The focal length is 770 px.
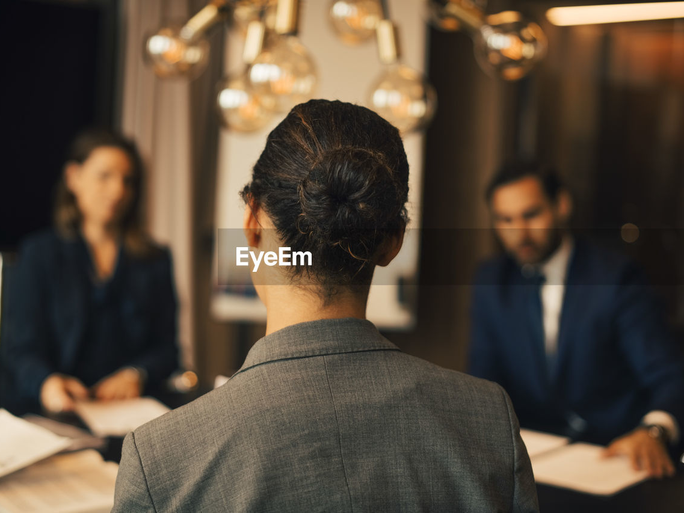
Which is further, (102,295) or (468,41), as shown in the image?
(468,41)

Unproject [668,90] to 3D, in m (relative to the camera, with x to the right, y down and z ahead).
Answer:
(1.58, -0.80, 3.74)

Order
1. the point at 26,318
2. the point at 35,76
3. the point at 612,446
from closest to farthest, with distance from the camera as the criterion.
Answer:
1. the point at 612,446
2. the point at 26,318
3. the point at 35,76

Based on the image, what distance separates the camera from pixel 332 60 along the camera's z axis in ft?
12.4

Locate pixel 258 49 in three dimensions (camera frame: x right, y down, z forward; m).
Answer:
(-0.19, -0.48, 1.77)

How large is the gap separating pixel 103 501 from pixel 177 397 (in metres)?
0.84

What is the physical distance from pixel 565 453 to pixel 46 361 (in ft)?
5.13

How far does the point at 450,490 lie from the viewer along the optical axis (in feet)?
3.12

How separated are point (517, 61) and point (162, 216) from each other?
8.24 feet

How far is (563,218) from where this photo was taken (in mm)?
2675

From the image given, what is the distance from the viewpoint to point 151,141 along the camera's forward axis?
12.7 feet

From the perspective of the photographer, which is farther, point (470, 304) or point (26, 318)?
point (470, 304)

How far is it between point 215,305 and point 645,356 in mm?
2332

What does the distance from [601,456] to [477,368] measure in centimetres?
85

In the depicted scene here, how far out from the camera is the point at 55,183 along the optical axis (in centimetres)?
358

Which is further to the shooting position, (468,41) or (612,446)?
(468,41)

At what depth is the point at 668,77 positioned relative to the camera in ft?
12.2

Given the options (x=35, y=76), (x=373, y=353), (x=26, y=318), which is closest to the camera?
(x=373, y=353)

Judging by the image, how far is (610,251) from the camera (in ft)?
8.33

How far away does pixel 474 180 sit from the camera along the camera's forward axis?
3930 millimetres

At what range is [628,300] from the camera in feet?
7.84

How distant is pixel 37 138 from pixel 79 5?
70 centimetres

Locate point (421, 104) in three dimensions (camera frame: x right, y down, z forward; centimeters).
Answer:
(19, -37, 187)
